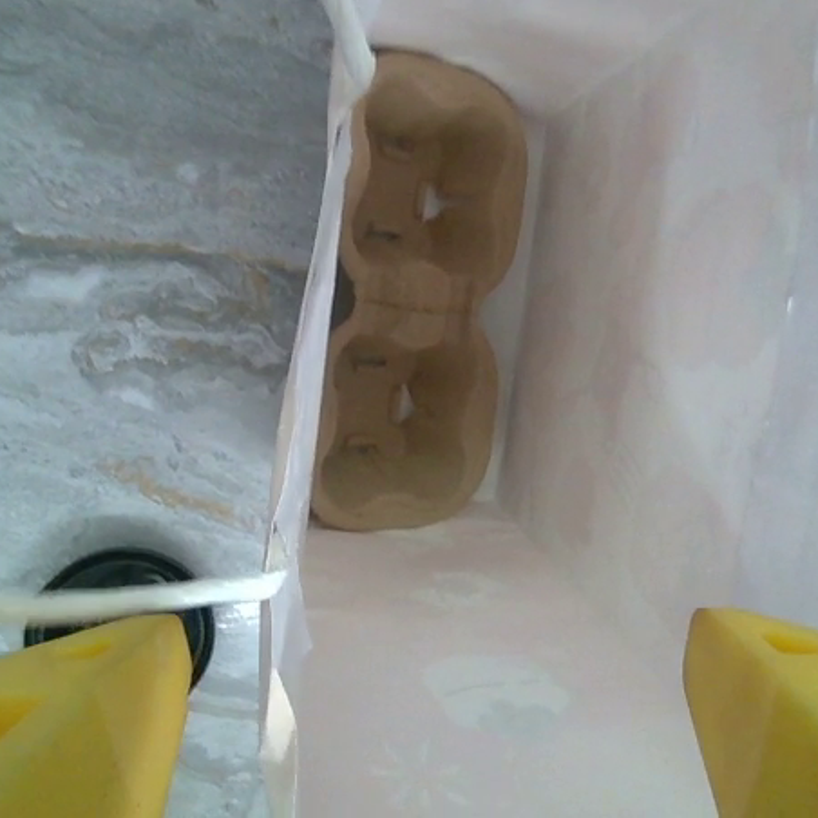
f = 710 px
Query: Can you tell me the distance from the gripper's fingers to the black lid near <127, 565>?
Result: about 30.6 centimetres
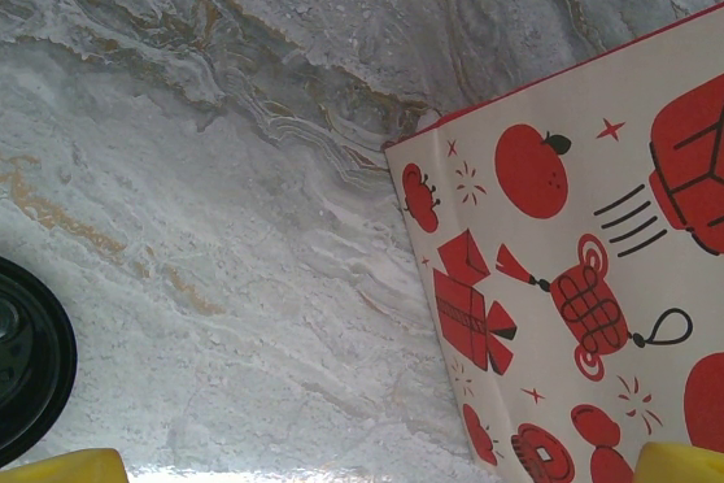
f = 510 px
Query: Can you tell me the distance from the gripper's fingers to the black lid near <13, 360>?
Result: about 19.0 centimetres
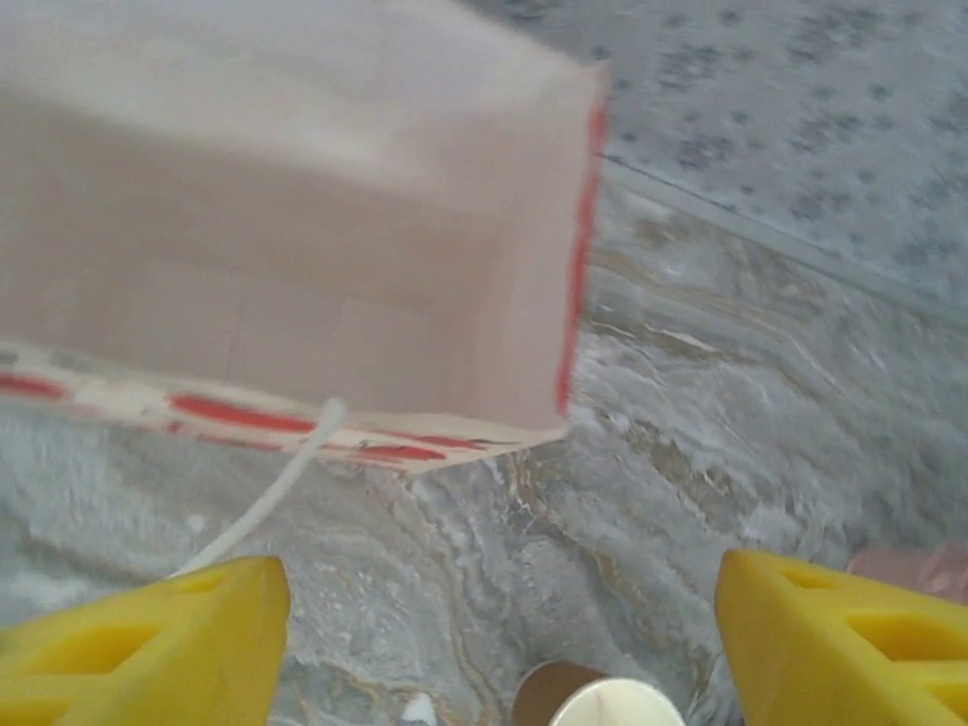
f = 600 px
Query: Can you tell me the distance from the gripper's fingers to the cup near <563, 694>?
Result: about 26.2 centimetres
